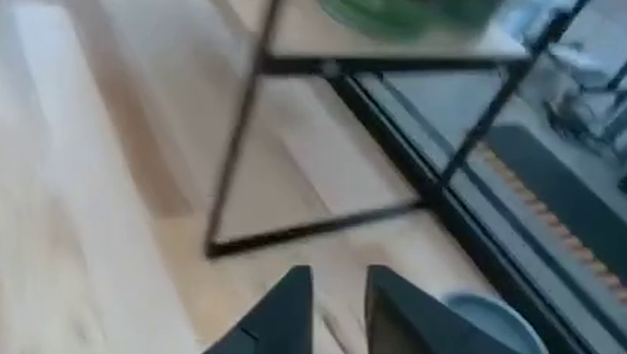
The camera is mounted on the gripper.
point (531, 123) z distance from camera = 102 in.
far object point (391, 46) vs point (293, 292) = Point (391, 46).
point (37, 200) depth estimate = 11 in.
point (531, 123) ↔ point (293, 292) distance = 109 in.
more distant of point (558, 165) / point (187, 67) = Point (558, 165).
point (583, 208) distance from viewpoint = 84 in.
range point (391, 46) to point (583, 208) = 87 in.
point (558, 165) / point (37, 200) distance = 97 in.
